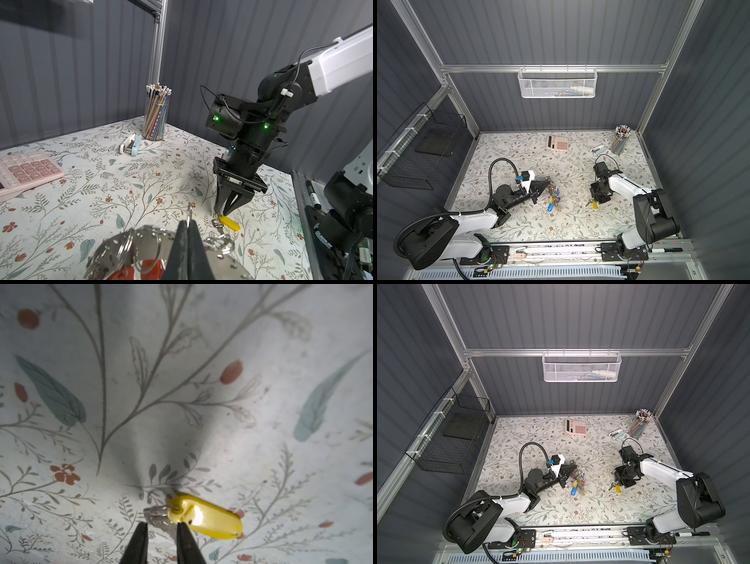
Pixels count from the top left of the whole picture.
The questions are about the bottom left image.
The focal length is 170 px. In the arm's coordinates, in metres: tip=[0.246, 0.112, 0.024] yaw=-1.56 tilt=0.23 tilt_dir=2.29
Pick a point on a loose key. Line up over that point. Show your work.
Loose key: pixel (157, 519)
Going straight down, the gripper lands at: (164, 507)
Offset right in the picture: about -0.005 m
Offset up in the picture: about -0.017 m
Picture right, in the arm's axes = (cos(yaw), sin(yaw)) = (cos(-1.56), sin(-1.56)) = (0.011, -1.000)
Picture up, in the arm's axes = (-sin(yaw), cos(yaw)) = (1.000, 0.011)
Move = offset right * picture right + offset up * picture up = -0.005 * (0.011, -1.000) + (-0.017) * (1.000, 0.011) = (-0.017, 0.005) m
Target = tip + move = (0.246, 0.112) + (-0.017, 0.005) = (0.229, 0.117) m
Distance to move = sqrt((-0.017)^2 + 0.005^2) = 0.018 m
Lined up already (within 0.02 m)? 0.018 < 0.02, so yes
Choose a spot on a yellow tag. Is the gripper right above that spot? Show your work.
Yellow tag: pixel (199, 517)
Going straight down, the gripper lands at: (164, 507)
Offset right in the picture: about 0.022 m
Offset up in the picture: about -0.002 m
Picture right, in the arm's axes = (cos(yaw), sin(yaw)) = (cos(-1.56), sin(-1.56)) = (0.011, -1.000)
Picture up, in the arm's axes = (-sin(yaw), cos(yaw)) = (1.000, 0.011)
Move = offset right * picture right + offset up * picture up = 0.022 * (0.011, -1.000) + (-0.002) * (1.000, 0.011) = (-0.002, -0.022) m
Target = tip + move = (0.246, 0.112) + (-0.002, -0.022) = (0.244, 0.090) m
Distance to move = sqrt((-0.002)^2 + (-0.022)^2) = 0.022 m
Lined up (within 0.02 m)? 0.022 >= 0.02, so no
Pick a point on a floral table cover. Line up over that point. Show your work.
Floral table cover: pixel (191, 323)
Going straight down, the gripper lands at: (164, 507)
Offset right in the picture: about 0.008 m
Offset up in the picture: about 0.091 m
Picture right, in the arm's axes = (cos(yaw), sin(yaw)) = (cos(-1.56), sin(-1.56)) = (0.011, -1.000)
Picture up, in the arm's axes = (-sin(yaw), cos(yaw)) = (1.000, 0.011)
Move = offset right * picture right + offset up * picture up = 0.008 * (0.011, -1.000) + 0.091 * (1.000, 0.011) = (0.091, -0.007) m
Target = tip + move = (0.246, 0.112) + (0.091, -0.007) = (0.337, 0.105) m
Distance to move = sqrt(0.091^2 + (-0.007)^2) = 0.091 m
Lined up already (within 0.02 m)? 0.091 >= 0.02, so no
